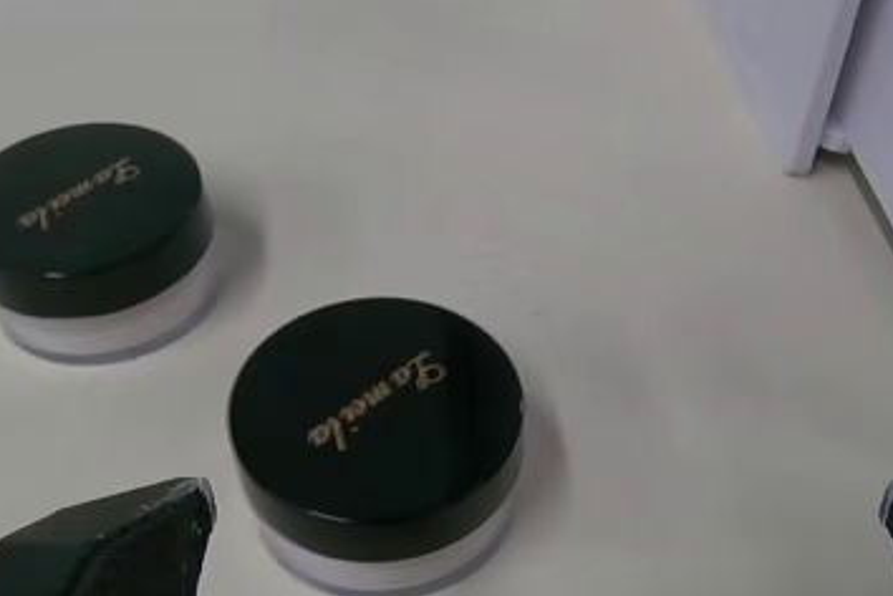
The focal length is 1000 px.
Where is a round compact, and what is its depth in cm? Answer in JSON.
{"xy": [377, 412], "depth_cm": 18.6}
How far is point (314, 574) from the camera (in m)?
0.185
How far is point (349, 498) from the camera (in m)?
0.175
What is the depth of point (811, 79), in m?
0.249
